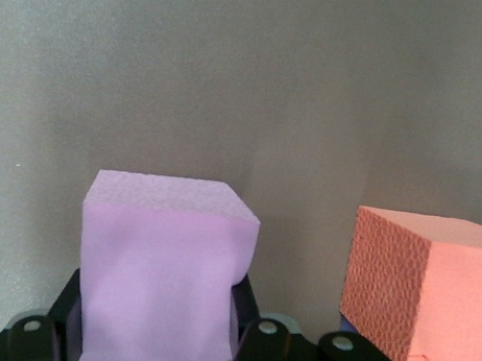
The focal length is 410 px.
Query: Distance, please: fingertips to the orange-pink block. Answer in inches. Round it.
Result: Something like 4 in.
